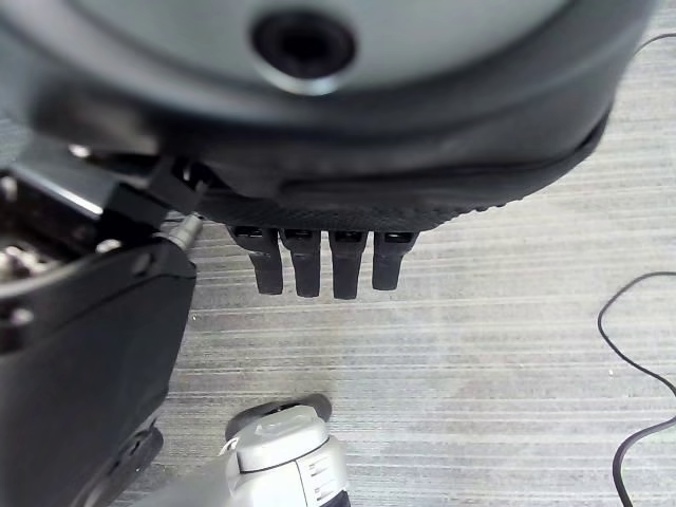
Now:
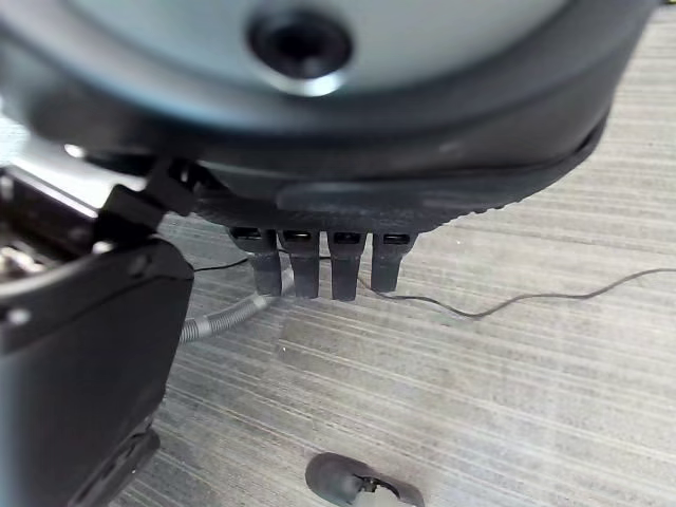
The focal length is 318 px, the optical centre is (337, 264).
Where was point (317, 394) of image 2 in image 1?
[241, 348]
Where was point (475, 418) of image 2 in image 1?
[379, 319]
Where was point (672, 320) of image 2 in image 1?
hidden
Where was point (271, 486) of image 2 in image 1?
[222, 440]
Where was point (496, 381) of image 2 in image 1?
hidden
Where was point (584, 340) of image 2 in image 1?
[449, 228]
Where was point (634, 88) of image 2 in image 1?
out of view
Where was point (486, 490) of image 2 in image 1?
[398, 371]
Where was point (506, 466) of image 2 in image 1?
[409, 347]
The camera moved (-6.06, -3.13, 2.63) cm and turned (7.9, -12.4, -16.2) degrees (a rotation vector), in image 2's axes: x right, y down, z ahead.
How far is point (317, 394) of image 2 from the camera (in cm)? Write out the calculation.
In image 1: (241, 348)
Lens distortion: small
Corrected for the turn = (241, 348) rotated by (-7.9, 12.4, 16.2) degrees = (284, 370)
Shift in x = 284 − 317 = -33 px
Pixels from centre = 284 − 337 = -53 px
Depth = (focal length × move right − pixels from centre × move ahead) / shift = (318 × (-6.06) − (-53) × 2.63) / (-33) = (-1927.08 − (-139.39)) / (-33) = -1787.69 / (-33) = 54.2 cm
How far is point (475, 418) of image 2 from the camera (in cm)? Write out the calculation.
In image 1: (379, 319)
Lens distortion: small
Corrected for the turn = (379, 319) rotated by (-7.9, 12.4, 16.2) degrees = (429, 390)
Shift in x = 429 − 475 = -46 px
Pixels from centre = 429 − 337 = 92 px
Depth = (focal length × move right − pixels from centre × move ahead) / shift = (318 × (-6.06) − 92 × 2.63) / (-46) = (-1927.08 − 241.96) / (-46) = -2169.04 / (-46) = 47.2 cm
